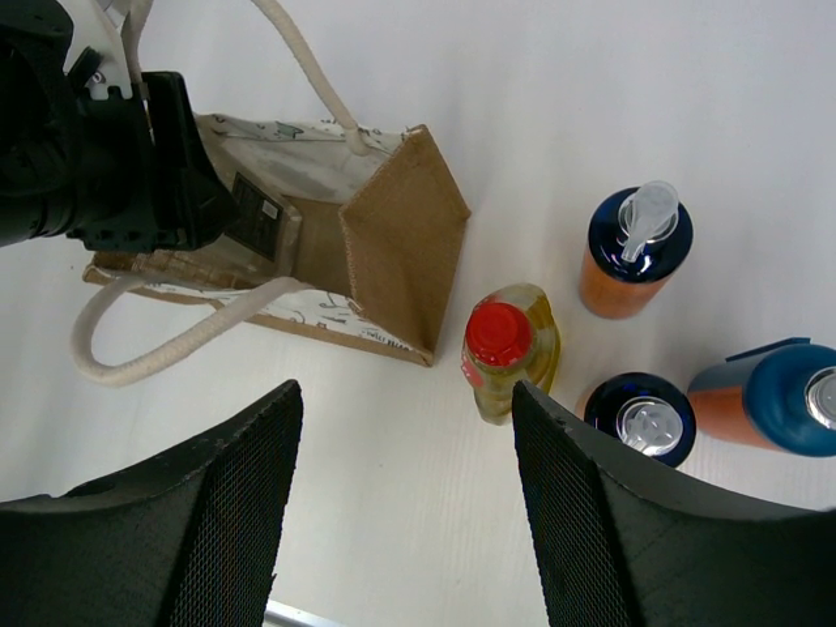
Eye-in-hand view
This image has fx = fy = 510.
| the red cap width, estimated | 1.2 inches |
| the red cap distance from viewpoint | 8.9 inches |
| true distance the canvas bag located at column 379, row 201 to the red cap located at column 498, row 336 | 5.5 inches |
